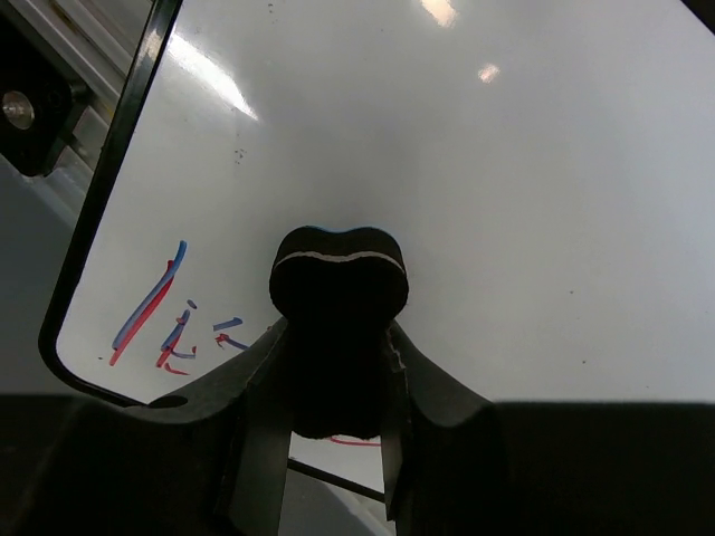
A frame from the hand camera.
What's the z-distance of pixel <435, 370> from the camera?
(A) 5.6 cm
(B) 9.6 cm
B
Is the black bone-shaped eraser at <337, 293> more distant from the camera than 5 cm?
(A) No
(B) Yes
B
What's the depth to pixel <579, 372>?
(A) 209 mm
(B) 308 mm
A
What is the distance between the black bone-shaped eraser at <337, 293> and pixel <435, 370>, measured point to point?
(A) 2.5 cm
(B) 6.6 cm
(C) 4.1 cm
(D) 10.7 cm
C
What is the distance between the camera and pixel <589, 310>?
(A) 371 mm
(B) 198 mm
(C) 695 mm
B
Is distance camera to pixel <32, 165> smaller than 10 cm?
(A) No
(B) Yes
A
